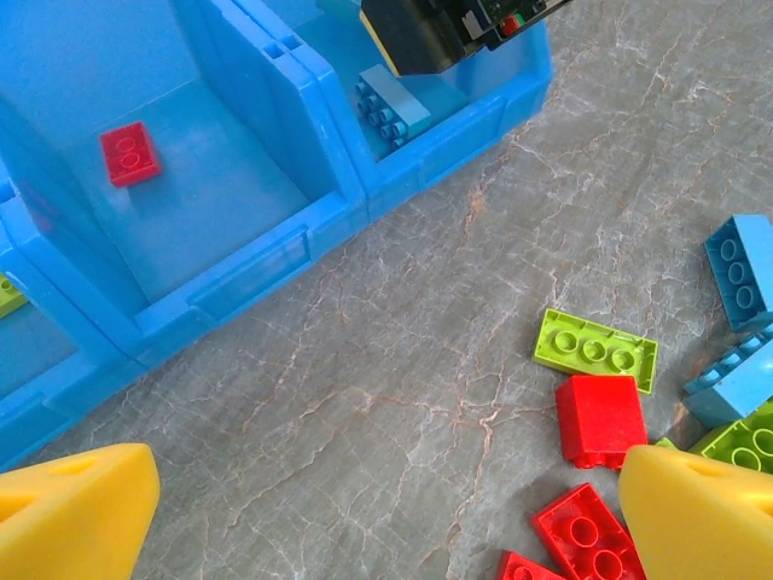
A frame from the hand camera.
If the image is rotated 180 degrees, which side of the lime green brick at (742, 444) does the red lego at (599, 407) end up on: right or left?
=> Right.
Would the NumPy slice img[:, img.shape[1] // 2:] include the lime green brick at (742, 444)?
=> Yes.
